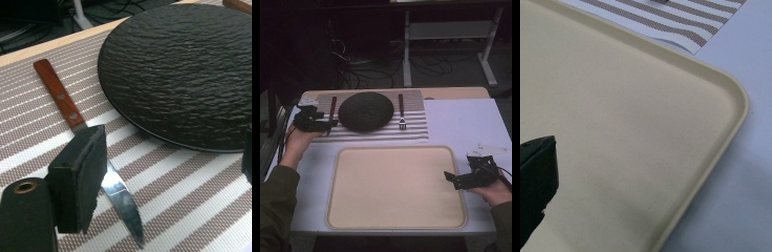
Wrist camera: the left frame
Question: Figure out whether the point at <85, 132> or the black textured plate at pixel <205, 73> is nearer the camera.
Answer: The point at <85, 132>.

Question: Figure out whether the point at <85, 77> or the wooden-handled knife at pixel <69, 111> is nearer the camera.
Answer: The wooden-handled knife at pixel <69, 111>.

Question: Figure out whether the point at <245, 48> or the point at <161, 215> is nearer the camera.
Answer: The point at <161, 215>.

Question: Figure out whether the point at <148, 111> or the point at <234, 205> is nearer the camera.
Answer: The point at <234, 205>.

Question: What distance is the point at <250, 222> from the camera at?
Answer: 15.0 centimetres.

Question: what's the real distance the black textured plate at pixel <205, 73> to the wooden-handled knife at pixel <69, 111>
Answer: 13.6 centimetres.

